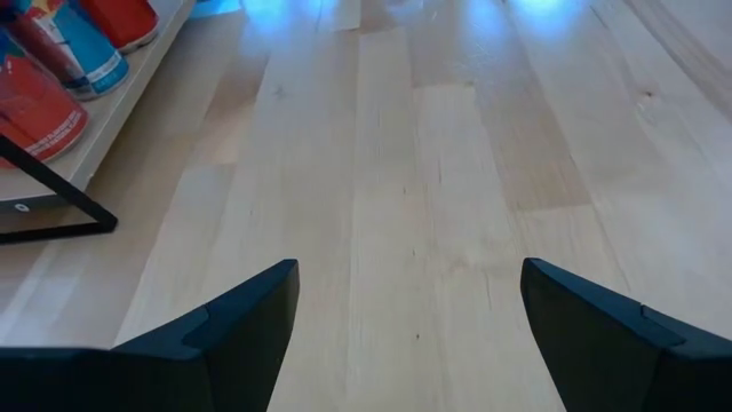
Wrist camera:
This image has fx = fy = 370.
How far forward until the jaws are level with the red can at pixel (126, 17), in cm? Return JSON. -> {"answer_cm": 24.8}
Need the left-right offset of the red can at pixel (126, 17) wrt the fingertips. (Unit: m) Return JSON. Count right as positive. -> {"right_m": -0.215}
